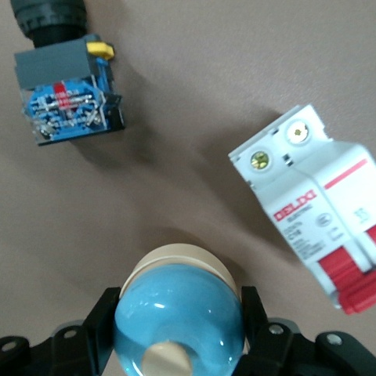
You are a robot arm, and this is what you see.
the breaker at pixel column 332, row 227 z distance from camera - 9.2 centimeters
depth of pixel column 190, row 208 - 16.2 centimeters
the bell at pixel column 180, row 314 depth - 12.8 centimeters
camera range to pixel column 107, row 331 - 13.1 centimeters
